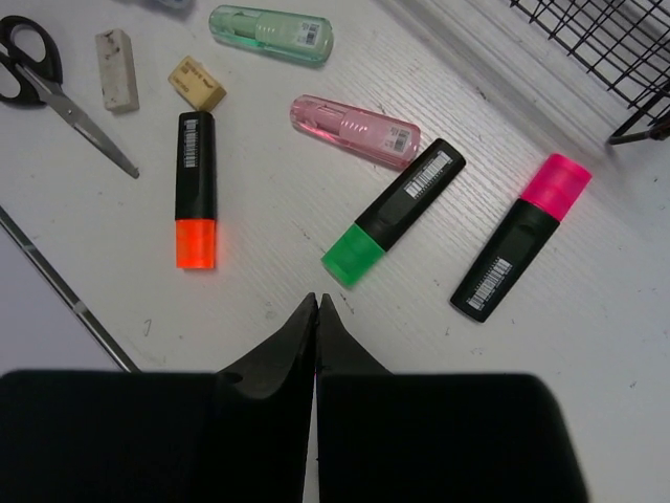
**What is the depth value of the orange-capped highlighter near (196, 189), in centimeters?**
27.0 centimetres.

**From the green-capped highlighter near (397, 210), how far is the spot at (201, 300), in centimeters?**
14.8 centimetres.

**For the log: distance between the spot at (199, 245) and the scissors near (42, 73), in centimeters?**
18.3 centimetres.

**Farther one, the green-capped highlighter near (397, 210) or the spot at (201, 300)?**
The spot at (201, 300).

